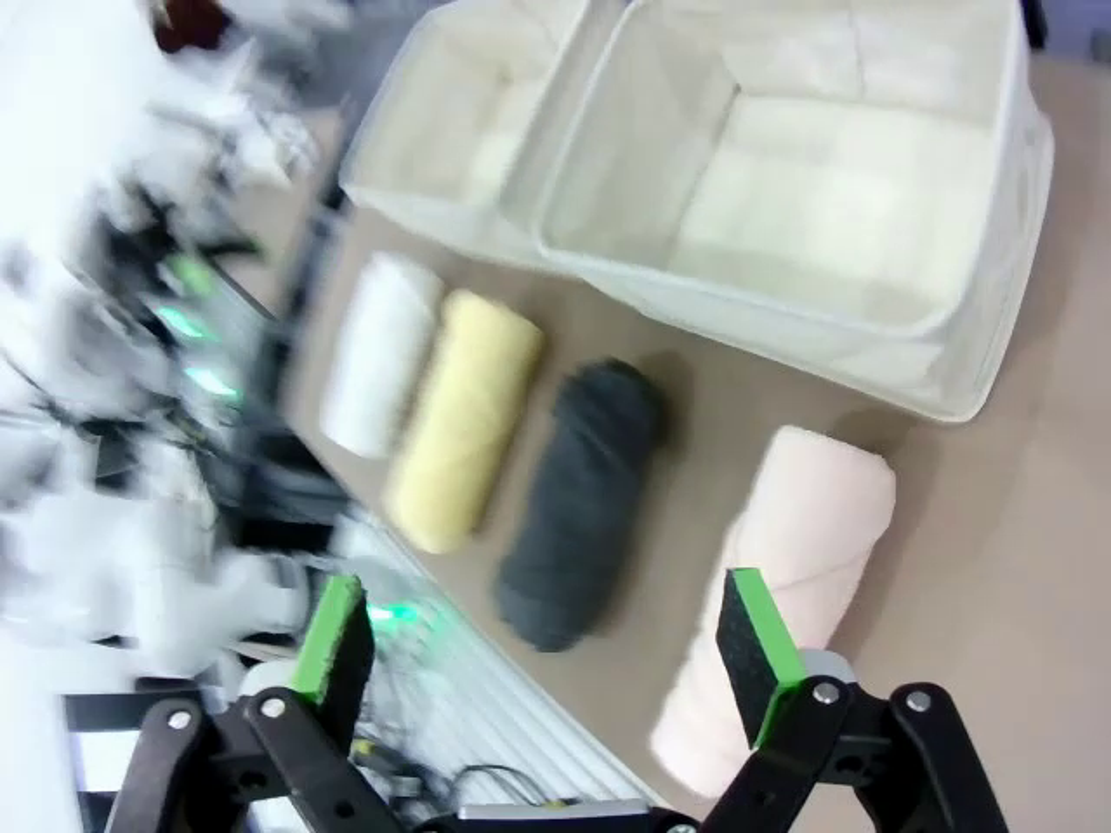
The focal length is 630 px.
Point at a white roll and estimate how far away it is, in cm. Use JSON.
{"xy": [387, 330], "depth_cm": 64.9}
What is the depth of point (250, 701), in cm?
9.0
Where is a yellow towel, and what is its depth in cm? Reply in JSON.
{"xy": [488, 347], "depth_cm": 52.8}
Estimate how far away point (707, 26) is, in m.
0.380
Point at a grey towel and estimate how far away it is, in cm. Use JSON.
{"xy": [561, 568], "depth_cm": 42.5}
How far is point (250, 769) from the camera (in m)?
0.085
